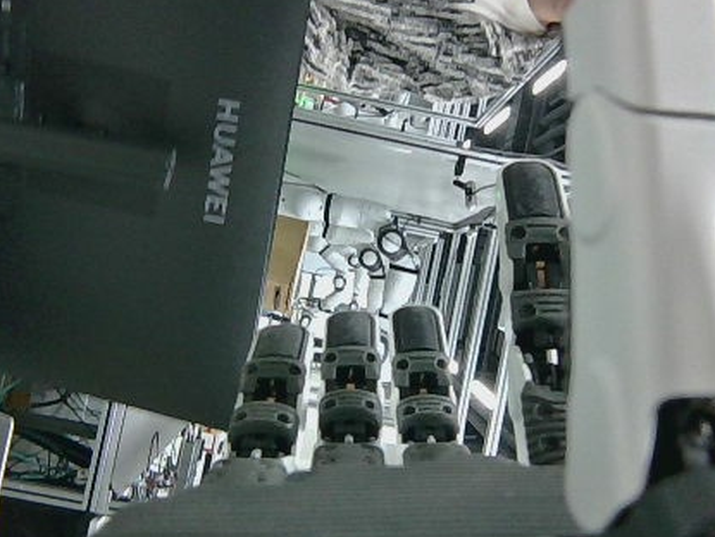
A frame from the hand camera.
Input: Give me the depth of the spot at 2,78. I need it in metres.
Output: 0.662
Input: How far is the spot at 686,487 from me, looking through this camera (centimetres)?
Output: 10.3
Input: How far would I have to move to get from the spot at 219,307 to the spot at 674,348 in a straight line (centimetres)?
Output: 67.0
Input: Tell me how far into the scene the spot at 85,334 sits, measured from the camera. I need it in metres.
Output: 0.799
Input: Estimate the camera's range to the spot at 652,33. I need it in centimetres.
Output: 12.5
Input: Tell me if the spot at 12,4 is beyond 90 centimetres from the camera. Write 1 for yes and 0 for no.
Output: 0
